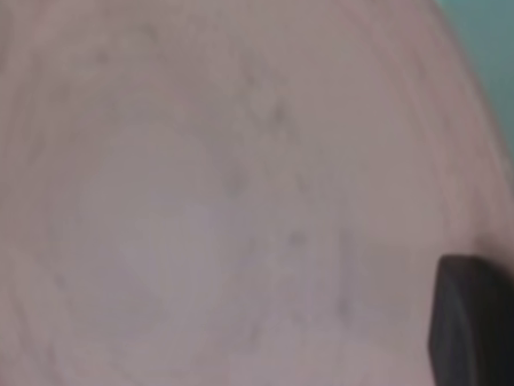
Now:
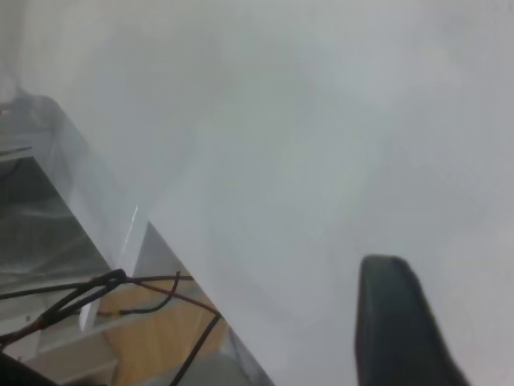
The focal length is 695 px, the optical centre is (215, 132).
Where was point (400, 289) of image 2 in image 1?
on the gripper
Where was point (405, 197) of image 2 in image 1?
out of view
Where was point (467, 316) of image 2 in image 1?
out of view
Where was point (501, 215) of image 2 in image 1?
out of view
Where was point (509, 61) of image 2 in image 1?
out of view
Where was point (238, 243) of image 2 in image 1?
out of view
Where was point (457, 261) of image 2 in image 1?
out of view
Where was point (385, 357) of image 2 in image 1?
on the gripper
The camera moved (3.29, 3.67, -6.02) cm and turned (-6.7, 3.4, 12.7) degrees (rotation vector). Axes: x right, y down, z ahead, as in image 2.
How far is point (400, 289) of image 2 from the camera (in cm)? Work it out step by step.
Match in image 1: it moves with the camera, so can't triangulate
Depth ≈ 10.9 cm
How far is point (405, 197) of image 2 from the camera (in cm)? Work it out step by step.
Match in image 1: out of view, so can't triangulate
Depth ≈ 28.4 cm
